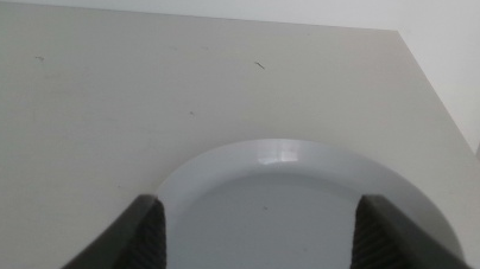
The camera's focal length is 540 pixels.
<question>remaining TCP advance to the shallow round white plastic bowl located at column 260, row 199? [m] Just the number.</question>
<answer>0.212</answer>
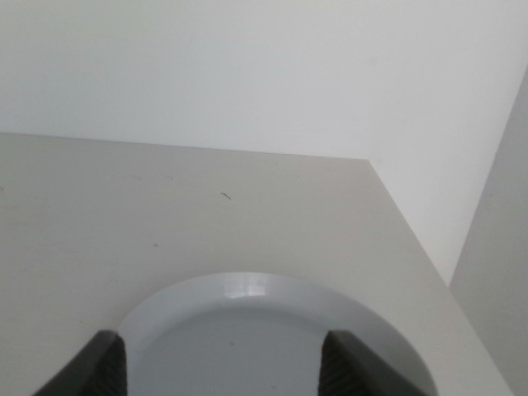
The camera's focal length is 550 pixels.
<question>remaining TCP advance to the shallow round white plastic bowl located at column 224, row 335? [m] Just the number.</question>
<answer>0.210</answer>
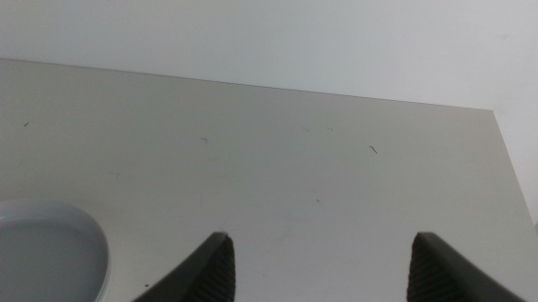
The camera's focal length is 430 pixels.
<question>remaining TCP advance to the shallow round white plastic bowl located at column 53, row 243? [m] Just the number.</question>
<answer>0.243</answer>
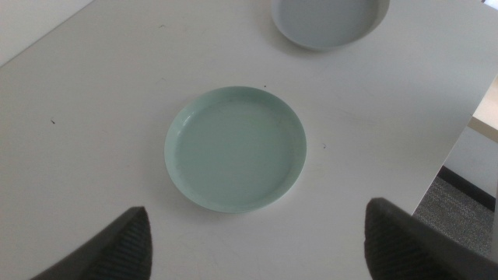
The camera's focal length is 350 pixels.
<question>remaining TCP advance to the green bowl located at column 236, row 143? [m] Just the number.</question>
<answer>0.354</answer>
